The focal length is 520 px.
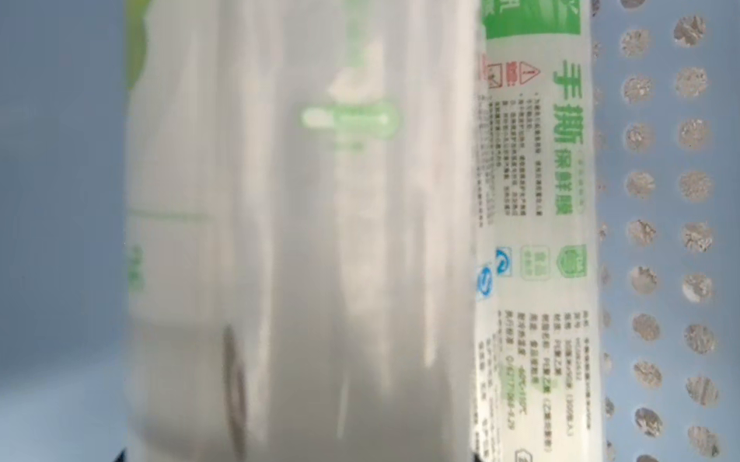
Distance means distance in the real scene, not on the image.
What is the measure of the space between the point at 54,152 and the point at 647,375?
0.191 meters

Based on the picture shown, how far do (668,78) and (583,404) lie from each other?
98mm

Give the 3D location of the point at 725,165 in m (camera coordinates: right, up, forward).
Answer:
(0.102, 0.019, 0.168)

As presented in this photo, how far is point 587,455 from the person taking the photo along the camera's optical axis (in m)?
0.175

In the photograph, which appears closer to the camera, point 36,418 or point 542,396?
point 36,418

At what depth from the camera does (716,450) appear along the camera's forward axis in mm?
178

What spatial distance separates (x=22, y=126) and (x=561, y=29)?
151mm

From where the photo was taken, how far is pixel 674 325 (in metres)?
0.182

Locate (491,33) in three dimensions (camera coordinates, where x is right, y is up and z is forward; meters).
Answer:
(0.036, 0.057, 0.161)

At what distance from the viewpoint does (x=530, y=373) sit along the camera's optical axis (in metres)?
0.168

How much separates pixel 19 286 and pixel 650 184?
187 mm

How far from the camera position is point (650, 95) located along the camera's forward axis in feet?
0.585

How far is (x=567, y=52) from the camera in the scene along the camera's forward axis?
6.39 inches

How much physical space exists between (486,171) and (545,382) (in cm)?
6.1

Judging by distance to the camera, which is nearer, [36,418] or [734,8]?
[36,418]

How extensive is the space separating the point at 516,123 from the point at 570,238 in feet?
0.118

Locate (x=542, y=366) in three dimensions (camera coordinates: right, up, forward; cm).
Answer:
(5.0, -3.7, 16.8)

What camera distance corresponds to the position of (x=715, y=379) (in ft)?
0.575

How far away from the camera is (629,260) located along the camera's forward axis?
7.45 inches

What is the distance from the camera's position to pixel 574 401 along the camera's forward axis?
17.1 centimetres
